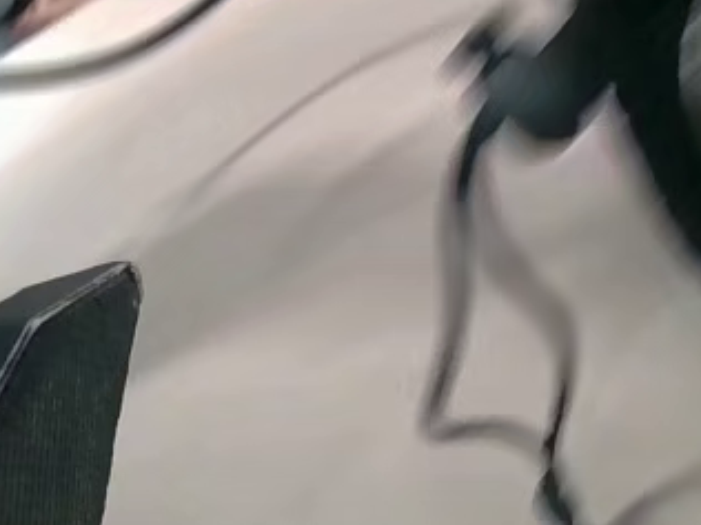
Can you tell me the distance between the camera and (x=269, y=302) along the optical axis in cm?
24.8

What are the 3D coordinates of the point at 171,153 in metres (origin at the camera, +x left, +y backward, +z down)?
(0.070, -0.342, -0.043)

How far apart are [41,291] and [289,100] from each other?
0.245 meters

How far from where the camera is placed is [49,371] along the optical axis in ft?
0.251

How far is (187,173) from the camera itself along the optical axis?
325 mm

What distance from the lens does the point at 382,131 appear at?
0.916 ft

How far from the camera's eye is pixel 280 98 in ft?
1.074

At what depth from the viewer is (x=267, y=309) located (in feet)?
0.808

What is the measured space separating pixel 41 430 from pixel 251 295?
18.1cm

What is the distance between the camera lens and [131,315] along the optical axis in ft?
0.328

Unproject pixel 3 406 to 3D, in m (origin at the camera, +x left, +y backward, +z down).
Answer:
(0.027, -0.068, 0.011)

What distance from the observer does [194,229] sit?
0.298m
